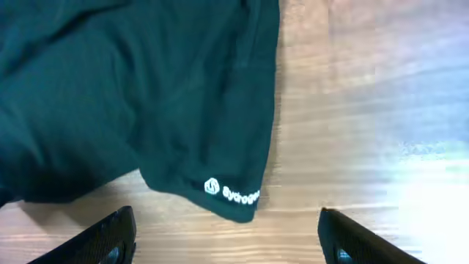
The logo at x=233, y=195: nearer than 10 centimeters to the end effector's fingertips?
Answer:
Nope
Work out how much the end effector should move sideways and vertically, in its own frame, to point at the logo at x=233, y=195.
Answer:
Right: 0.1 centimeters, then down: 10.9 centimeters
